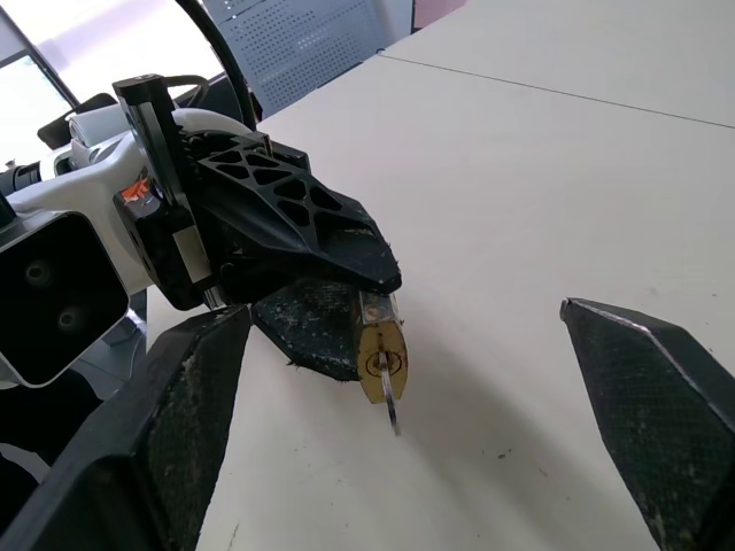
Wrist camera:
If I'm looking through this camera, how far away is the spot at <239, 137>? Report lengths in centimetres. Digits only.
14.8

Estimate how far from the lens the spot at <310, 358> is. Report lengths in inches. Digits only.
4.9

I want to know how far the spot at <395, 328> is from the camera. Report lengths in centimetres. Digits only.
9.8

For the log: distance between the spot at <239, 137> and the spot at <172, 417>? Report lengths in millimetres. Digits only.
109

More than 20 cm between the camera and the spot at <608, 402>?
No

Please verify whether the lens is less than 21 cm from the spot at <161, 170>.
Yes

